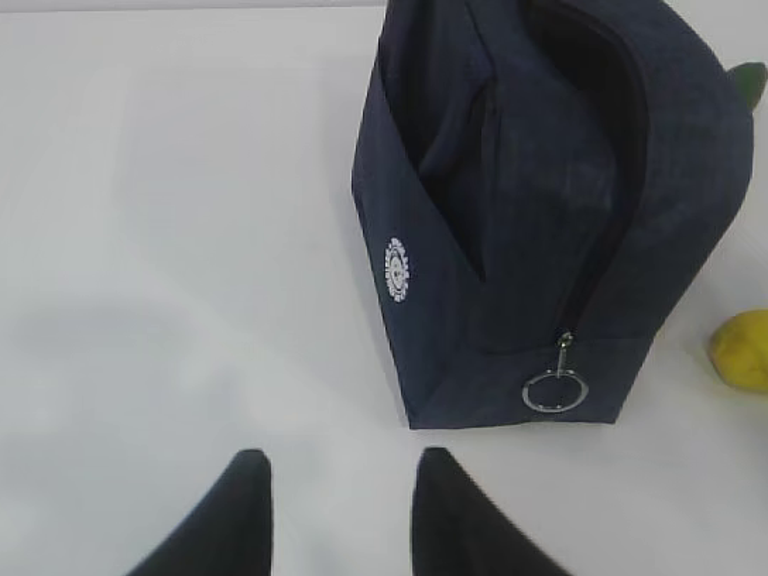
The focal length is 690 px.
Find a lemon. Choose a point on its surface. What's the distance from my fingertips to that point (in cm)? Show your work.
Where the fingertips would meet: at (341, 499), depth: about 12.0 cm
Lemon: at (751, 349), depth: about 38.1 cm
Ahead = object depth - fingertip depth = 38.1 - 12.0 = 26.1 cm
Right of the fingertips: about 22.8 cm
Down from the fingertips: about -1.4 cm
Straight-line distance = sqrt(ahead^2 + right^2 + down^2) = sqrt(26.1^2 + 22.8^2 + (-1.4)^2) = 34.7 cm
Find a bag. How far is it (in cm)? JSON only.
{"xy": [499, 212], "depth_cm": 26.6}
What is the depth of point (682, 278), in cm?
29.5
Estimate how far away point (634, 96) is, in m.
0.26
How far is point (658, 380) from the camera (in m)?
0.40
